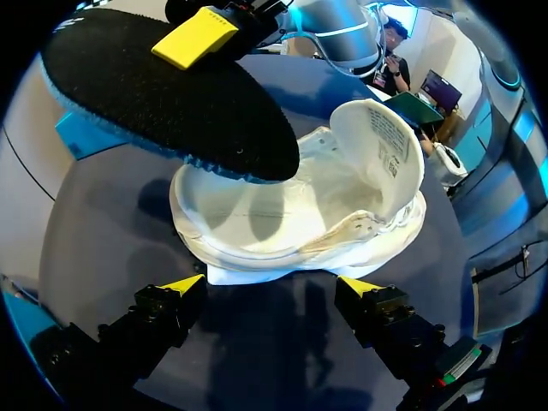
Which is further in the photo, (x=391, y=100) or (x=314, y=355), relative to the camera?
(x=391, y=100)

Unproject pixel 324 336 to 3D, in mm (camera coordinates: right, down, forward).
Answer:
(55, 135, 153)

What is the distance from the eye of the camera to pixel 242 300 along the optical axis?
17.0 centimetres

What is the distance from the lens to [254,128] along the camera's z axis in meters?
0.068

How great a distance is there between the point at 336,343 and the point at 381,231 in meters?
0.135

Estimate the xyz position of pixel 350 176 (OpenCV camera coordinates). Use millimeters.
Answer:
(71, -30, 152)

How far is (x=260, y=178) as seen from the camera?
6.7cm

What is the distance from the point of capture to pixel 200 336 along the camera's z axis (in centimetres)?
14.5

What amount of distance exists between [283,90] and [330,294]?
462mm

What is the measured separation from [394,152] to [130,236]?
0.962 ft

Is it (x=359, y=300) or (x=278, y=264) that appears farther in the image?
(x=278, y=264)

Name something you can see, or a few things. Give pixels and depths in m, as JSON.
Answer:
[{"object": "insole", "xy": [163, 95], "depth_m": 0.043}, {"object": "shoe", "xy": [299, 213], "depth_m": 0.189}]

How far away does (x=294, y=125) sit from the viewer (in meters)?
0.316

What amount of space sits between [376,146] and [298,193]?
9.4 centimetres

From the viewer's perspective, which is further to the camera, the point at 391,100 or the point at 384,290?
the point at 391,100

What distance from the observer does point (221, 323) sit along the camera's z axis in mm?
156

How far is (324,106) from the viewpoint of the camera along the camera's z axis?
369mm

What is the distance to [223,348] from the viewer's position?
0.142 meters
